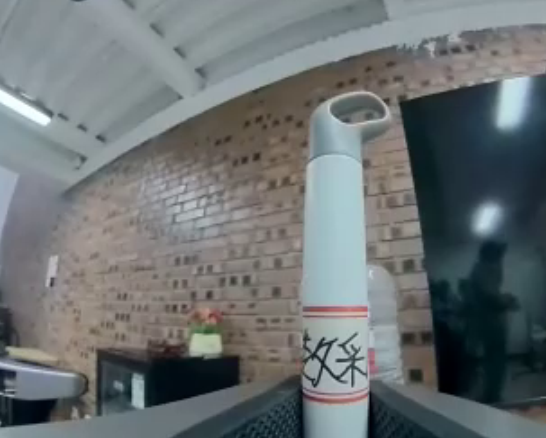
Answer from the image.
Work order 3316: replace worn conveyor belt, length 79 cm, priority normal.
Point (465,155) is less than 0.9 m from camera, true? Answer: Yes
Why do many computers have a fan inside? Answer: The fan moves air through the computer to carry heat away from its parts.
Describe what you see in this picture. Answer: A white tube with a grey loop at its top and a label with dark handwritten characters stands upright between dark gripper jaws, in a room with a brick wall, a dark glossy panel and a black cabinet.
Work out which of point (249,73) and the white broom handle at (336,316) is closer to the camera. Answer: The white broom handle at (336,316).
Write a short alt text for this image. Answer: A gripper holds a white tube-shaped handle upright in a brick-walled room.
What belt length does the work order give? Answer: The work order gives a belt length of 79 cm.
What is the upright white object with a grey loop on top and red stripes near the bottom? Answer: A white tube-shaped handle
